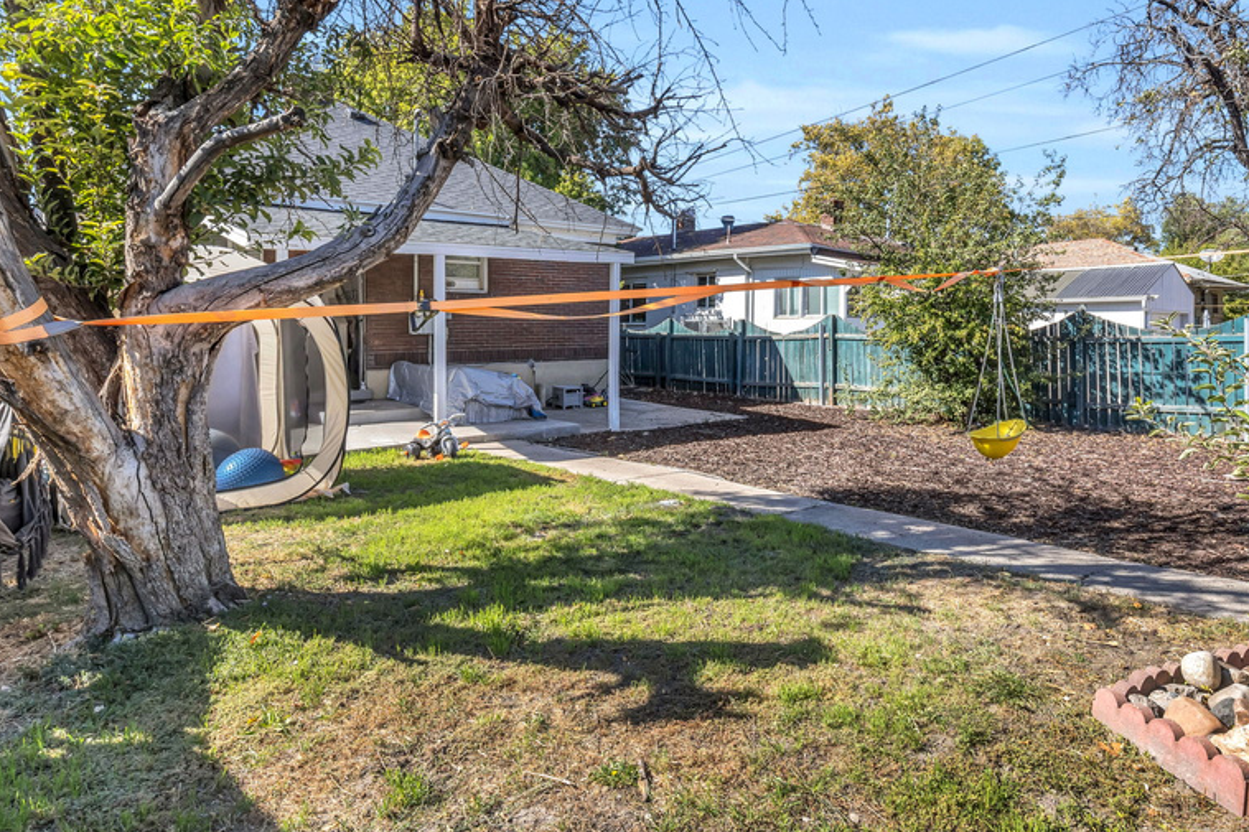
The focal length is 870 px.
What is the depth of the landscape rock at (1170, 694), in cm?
345.7
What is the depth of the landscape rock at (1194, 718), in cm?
321.3
